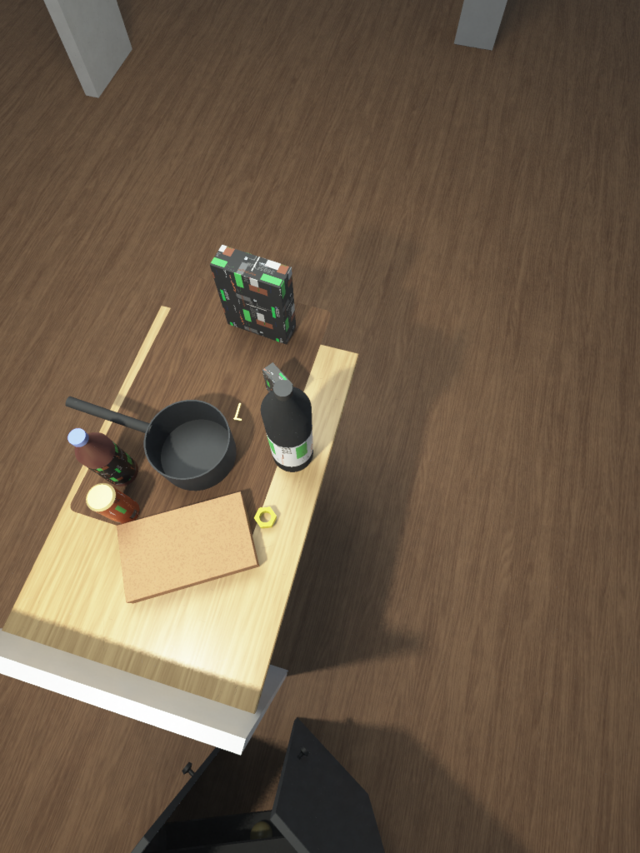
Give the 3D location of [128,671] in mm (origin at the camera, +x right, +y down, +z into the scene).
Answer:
(-351, 450, 872)

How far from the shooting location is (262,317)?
1.07m

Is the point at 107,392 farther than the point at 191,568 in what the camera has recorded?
Yes

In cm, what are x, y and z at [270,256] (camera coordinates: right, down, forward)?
(-23.9, -82.2, 229.3)

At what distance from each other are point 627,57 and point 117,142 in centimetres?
304.8

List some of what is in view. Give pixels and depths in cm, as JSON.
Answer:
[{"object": "can", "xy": [112, 503], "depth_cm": 85.8}, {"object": "bottle", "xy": [103, 456], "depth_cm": 87.0}]

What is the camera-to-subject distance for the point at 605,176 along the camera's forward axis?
2.50m

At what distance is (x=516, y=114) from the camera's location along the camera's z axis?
267.7 centimetres

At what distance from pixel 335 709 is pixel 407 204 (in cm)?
226.9

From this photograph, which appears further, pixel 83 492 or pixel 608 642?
pixel 608 642

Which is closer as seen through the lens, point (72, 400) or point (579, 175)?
point (72, 400)

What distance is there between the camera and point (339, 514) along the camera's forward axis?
182.1 cm

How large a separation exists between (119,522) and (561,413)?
176.2 centimetres

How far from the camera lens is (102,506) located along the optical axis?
0.85 meters

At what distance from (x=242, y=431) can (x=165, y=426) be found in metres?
0.16

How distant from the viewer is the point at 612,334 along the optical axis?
2129 millimetres

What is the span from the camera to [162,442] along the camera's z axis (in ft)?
3.38

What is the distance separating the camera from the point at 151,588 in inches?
34.94
